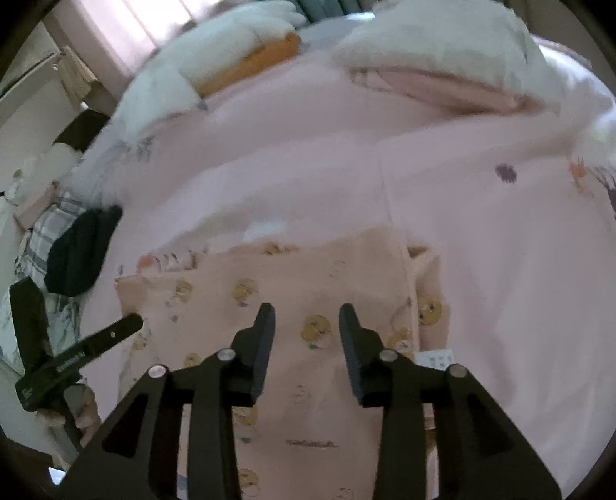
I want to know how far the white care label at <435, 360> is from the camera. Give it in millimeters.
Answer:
109 mm
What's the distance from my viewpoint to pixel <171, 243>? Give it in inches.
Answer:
11.8 in
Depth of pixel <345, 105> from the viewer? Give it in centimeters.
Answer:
26.5 cm
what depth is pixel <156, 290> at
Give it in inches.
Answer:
10.2 in
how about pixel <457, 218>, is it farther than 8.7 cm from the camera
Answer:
yep
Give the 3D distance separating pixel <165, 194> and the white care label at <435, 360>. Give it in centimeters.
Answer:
50.5 cm
